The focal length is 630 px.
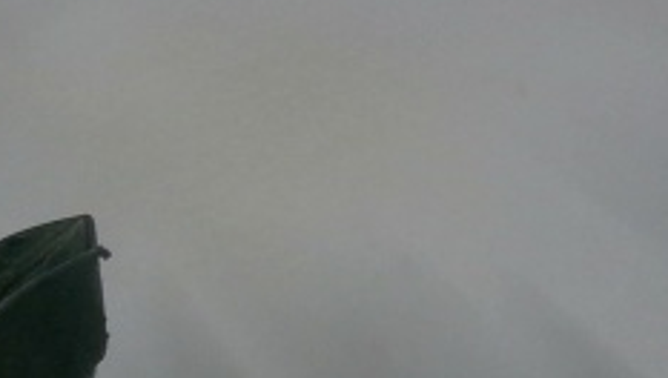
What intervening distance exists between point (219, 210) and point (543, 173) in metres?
0.106

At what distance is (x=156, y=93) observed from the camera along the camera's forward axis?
0.231 meters

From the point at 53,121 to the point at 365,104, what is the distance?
11.0cm

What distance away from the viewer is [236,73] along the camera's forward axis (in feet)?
0.794

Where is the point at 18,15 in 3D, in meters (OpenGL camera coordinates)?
(-0.134, 0.074, -0.267)

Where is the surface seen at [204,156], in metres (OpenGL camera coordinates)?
(-0.043, 0.011, -0.207)

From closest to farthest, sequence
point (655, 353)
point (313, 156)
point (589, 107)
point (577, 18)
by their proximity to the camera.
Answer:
point (655, 353)
point (313, 156)
point (589, 107)
point (577, 18)

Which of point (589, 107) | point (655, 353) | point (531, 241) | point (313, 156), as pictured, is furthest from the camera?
point (589, 107)

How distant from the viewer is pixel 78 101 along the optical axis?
0.742ft

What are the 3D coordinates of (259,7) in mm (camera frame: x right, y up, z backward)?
(-33, 81, -280)

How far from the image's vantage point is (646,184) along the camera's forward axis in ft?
0.668

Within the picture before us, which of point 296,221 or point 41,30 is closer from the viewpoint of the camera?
point 296,221

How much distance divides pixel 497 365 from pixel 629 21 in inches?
7.78

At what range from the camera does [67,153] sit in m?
0.207

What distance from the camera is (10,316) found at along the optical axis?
0.209 ft

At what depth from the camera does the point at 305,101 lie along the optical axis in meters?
0.230

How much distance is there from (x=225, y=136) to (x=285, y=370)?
0.304 feet

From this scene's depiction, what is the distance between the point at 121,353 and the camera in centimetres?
15.3

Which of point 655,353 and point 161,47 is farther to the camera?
point 161,47

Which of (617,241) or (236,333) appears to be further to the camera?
(617,241)

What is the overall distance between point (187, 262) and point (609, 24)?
21.6 cm

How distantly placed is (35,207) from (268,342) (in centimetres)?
8.6

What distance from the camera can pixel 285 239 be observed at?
182 mm
